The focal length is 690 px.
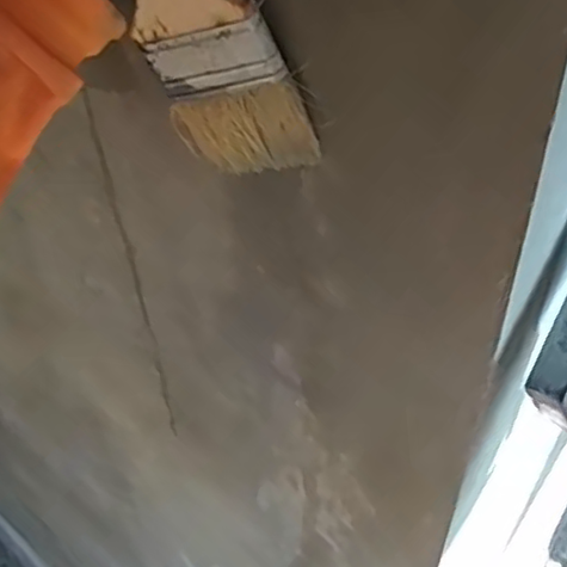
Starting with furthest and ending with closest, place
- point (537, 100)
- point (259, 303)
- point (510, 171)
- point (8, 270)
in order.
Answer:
point (8, 270), point (259, 303), point (510, 171), point (537, 100)

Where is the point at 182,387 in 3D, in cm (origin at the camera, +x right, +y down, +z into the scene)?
(-8.8, 8.9, 62.5)

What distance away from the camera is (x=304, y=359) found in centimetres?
44.8

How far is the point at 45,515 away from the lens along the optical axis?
201.0cm

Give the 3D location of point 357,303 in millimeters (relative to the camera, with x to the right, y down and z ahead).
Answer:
(40, 10, 378)

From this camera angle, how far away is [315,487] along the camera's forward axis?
572mm

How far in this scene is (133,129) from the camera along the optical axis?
16.90 inches

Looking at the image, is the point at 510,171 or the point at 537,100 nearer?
the point at 537,100

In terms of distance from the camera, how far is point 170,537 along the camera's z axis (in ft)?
3.291

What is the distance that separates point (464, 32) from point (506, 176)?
0.058 m

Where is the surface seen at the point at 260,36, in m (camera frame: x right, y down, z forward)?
(-0.009, -0.103, 0.281)

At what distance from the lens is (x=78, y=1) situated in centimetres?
29.9

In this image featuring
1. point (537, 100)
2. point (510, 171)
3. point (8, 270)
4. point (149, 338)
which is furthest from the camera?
point (8, 270)

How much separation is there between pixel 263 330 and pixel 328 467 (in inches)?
5.07

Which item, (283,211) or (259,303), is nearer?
(283,211)

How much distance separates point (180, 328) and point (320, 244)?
23.5 cm

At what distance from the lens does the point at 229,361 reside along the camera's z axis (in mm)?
534

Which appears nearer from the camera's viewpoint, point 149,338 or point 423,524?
point 423,524

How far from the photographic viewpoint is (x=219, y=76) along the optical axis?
0.993 feet

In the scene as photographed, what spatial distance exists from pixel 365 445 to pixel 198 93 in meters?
0.260

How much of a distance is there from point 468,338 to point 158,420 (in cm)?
52.8

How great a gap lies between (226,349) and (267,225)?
159 mm

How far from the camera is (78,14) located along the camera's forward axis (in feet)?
0.997
